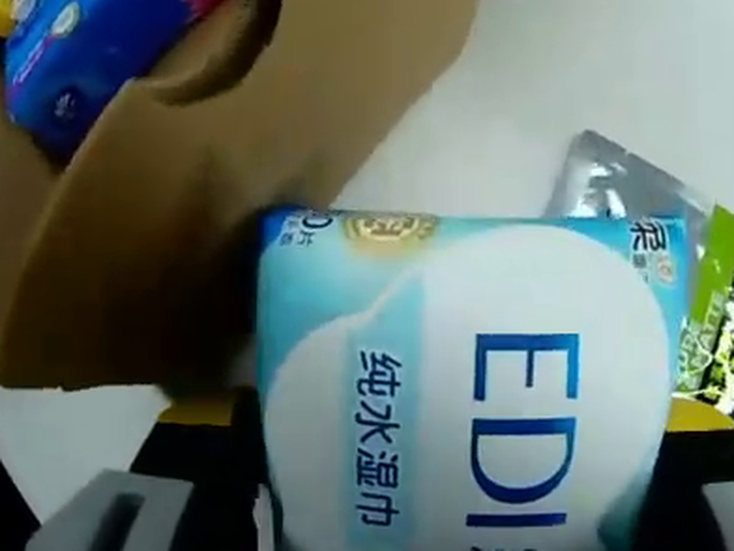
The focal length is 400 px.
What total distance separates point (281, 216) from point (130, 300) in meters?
0.04

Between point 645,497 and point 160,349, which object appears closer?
point 645,497

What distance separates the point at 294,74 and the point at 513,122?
0.09 m

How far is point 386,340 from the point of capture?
0.230 feet

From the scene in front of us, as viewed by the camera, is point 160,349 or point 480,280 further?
point 160,349

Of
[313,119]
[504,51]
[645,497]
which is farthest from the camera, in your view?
[504,51]

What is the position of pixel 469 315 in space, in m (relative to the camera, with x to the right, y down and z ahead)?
(0.018, 0.007, 0.067)

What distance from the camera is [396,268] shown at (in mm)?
72

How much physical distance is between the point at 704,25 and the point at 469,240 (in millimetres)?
203

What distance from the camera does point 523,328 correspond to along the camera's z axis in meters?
0.06

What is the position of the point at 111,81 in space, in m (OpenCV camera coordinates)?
(-0.132, -0.087, 0.148)

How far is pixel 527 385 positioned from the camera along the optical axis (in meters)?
0.06

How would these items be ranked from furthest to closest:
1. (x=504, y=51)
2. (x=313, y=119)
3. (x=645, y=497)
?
(x=504, y=51) → (x=313, y=119) → (x=645, y=497)

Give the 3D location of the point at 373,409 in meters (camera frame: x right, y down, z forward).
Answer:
(0.001, 0.024, 0.069)

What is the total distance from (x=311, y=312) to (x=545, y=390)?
4.5cm

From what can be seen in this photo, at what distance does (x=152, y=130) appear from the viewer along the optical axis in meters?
0.05

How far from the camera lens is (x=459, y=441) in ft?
0.21

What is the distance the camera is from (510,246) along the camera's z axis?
0.221 feet

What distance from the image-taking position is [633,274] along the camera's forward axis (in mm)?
61

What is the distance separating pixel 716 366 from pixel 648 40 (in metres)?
0.15

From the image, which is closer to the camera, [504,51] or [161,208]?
[161,208]

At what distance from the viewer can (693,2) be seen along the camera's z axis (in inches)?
4.66

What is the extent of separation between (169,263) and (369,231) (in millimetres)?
45
